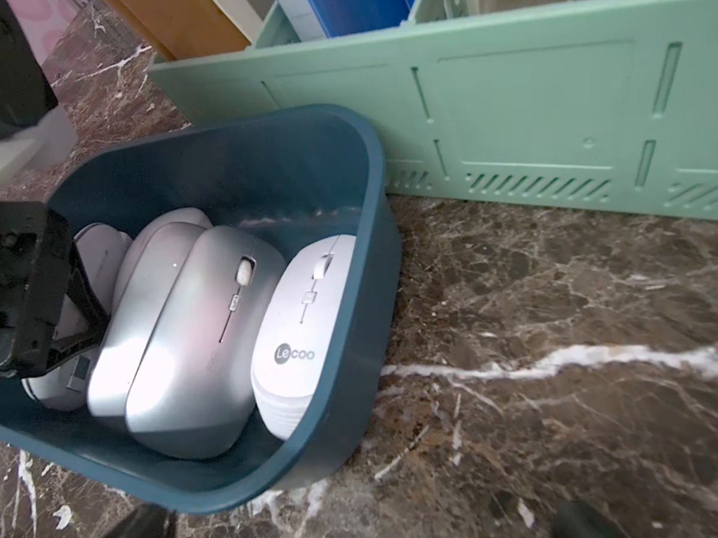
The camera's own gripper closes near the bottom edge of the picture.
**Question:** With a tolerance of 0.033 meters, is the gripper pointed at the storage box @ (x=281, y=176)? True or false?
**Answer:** false

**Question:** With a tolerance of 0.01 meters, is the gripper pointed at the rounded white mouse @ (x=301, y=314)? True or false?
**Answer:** false

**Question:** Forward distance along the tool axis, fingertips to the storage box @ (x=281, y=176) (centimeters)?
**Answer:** ~17.1 centimeters

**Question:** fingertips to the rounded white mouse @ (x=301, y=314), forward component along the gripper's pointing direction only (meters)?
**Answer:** ~0.099 meters

